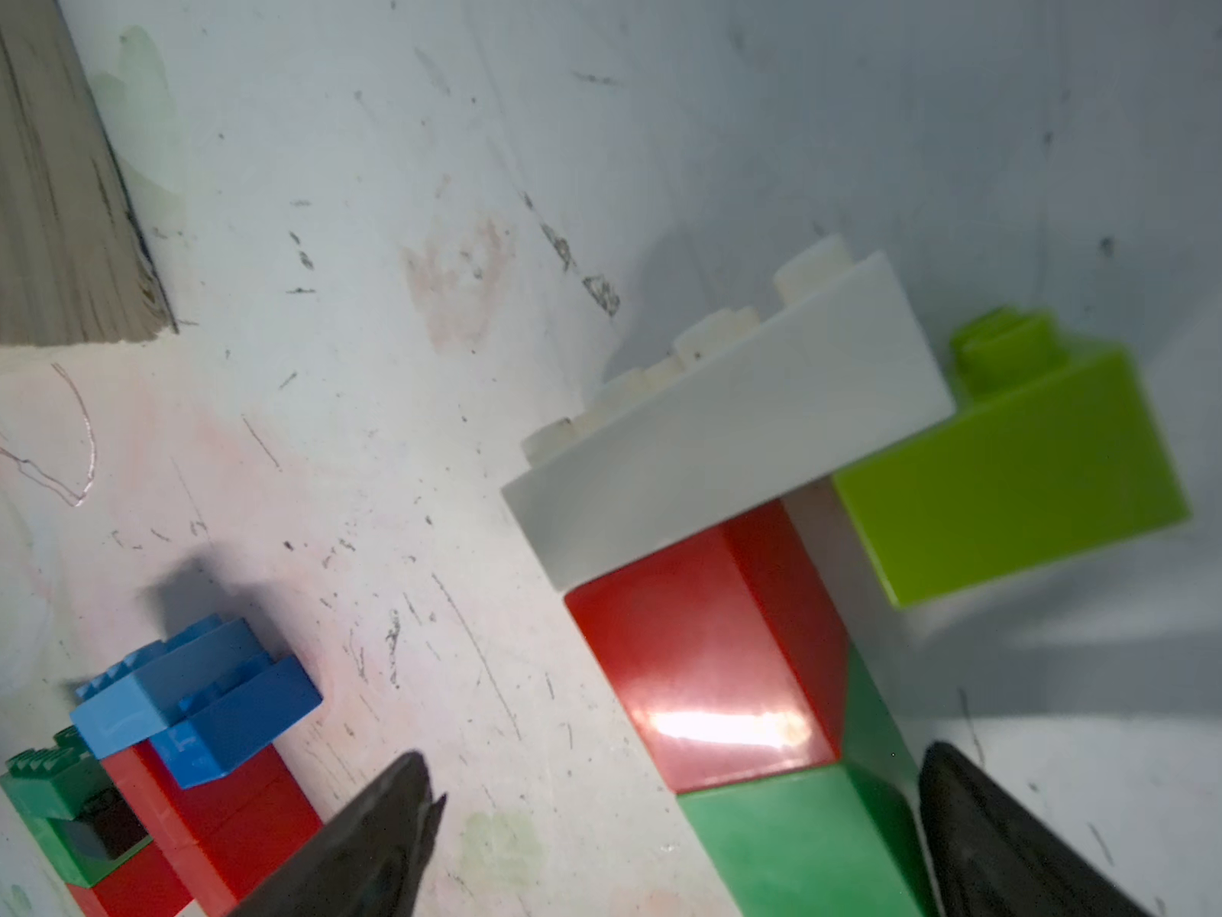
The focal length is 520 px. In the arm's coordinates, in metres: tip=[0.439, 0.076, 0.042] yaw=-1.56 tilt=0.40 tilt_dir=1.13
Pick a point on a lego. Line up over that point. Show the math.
Lego: pixel (1045, 475)
Where the gripper would land: (666, 768)
Offset right in the image ≈ 0.046 m
Offset up in the image ≈ 0.061 m
Image right, in the arm's axes = (cos(yaw), sin(yaw)) = (cos(-1.56), sin(-1.56)) = (0.011, -1.000)
Image up, in the arm's axes = (-sin(yaw), cos(yaw)) = (1.000, 0.011)
Move = offset right × image right + offset up × image up = 0.046 × (0.011, -1.000) + 0.061 × (1.000, 0.011) = (0.062, -0.045) m
Target = tip + move = (0.439, 0.076) + (0.062, -0.045) = (0.501, 0.031) m
Length of the move = √(0.062² + (-0.045)²) = 0.077 m
Lined up before moving (within 0.02 m)? 0.077 ≥ 0.02, so no
